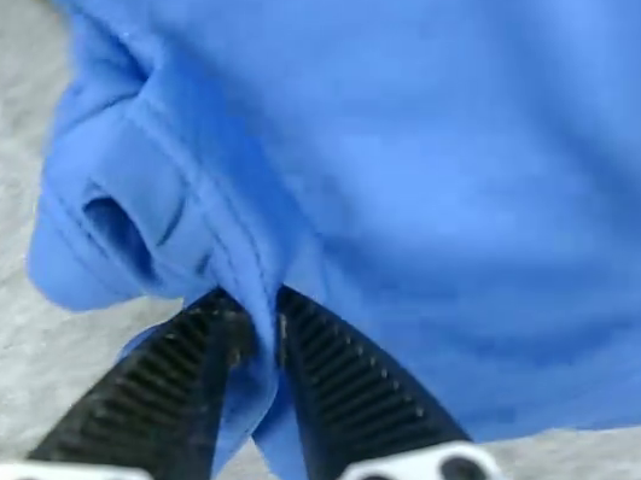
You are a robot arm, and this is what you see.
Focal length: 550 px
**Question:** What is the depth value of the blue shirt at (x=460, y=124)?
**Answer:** 0.148 metres

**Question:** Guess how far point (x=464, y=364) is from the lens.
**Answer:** 0.178 metres

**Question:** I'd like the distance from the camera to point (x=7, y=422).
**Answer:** 0.192 metres

